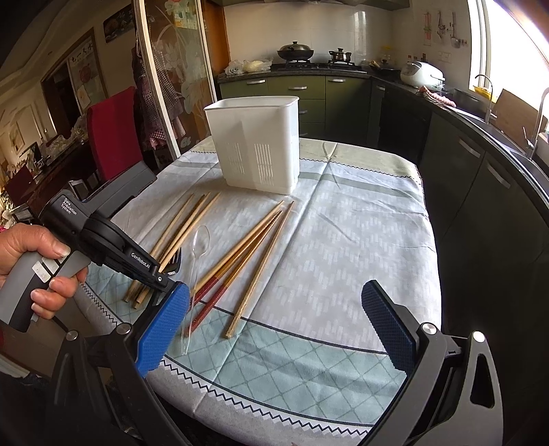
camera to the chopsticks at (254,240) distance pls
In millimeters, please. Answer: 297 millimeters
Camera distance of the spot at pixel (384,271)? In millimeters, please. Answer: 240 millimeters
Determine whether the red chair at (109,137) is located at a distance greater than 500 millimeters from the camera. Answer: yep
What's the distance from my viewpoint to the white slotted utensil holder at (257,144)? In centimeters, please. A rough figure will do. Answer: 30 centimeters
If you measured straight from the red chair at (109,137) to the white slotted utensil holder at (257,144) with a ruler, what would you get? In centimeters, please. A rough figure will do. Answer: 100 centimeters
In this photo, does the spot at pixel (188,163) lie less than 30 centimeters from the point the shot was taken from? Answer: nope
